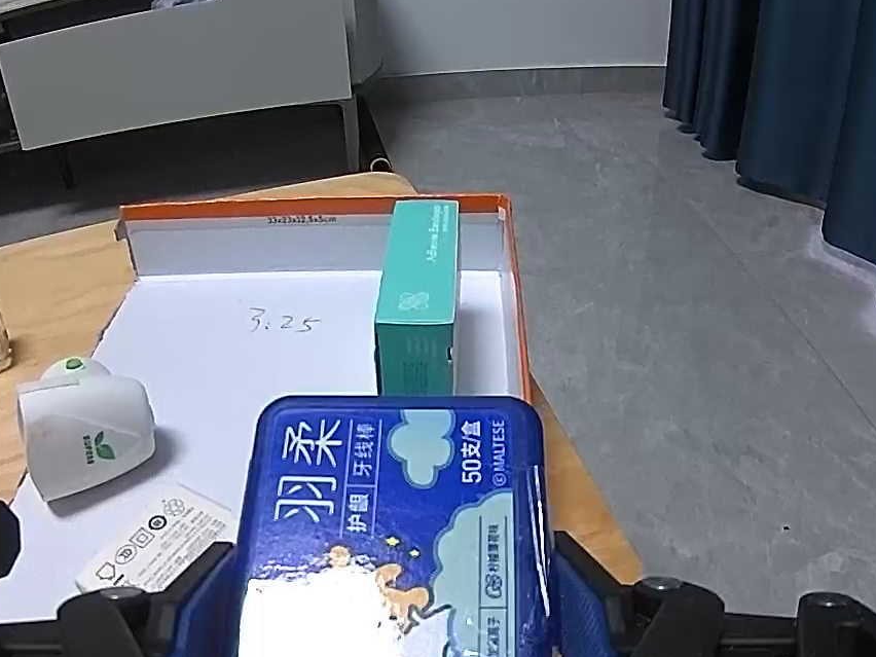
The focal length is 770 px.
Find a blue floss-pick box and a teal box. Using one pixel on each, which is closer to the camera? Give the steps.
Blue floss-pick box: at (393, 547), depth ≈ 12.2 cm
Teal box: at (422, 250), depth ≈ 31.4 cm
Comparison: 12.2 < 31.4
Closer: blue floss-pick box
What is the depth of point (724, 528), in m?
0.723
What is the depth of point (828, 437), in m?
0.802
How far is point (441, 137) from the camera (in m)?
1.499
